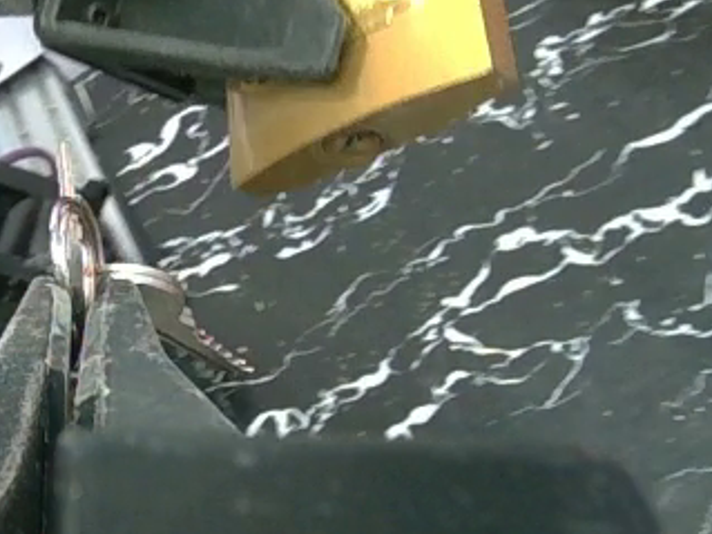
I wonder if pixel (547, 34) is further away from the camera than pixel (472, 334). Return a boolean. True
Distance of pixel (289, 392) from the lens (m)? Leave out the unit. 0.554
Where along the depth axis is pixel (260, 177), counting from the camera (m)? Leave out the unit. 0.211
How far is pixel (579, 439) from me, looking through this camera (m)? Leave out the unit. 0.493
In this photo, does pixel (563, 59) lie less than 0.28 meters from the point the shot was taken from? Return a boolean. False
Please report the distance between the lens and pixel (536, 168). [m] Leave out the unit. 0.579
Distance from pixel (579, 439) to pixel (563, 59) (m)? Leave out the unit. 0.238
